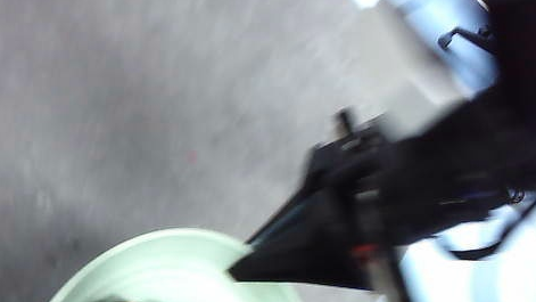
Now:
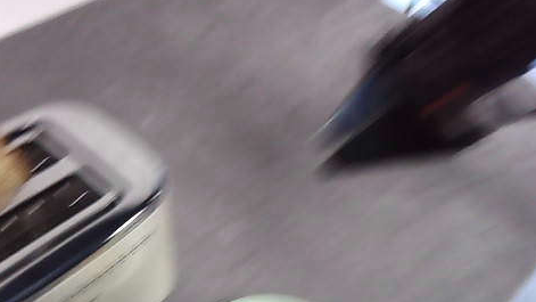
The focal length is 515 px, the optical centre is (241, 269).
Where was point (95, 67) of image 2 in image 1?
out of view
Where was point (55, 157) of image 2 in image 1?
out of view
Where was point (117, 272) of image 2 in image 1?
out of view
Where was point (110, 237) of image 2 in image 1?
out of view
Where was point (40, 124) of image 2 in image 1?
out of view
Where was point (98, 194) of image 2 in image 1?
out of view
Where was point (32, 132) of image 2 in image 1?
out of view
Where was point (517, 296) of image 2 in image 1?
out of view
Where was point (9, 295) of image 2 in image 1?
out of view
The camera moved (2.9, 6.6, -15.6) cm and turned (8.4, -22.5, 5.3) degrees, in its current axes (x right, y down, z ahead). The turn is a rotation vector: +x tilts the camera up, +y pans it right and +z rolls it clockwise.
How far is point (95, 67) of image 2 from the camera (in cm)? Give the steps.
In image 1: out of view, so can't triangulate
Estimated depth ≈ 77.0 cm
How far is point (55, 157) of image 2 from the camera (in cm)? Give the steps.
In image 1: out of view, so can't triangulate
Estimated depth ≈ 43.2 cm
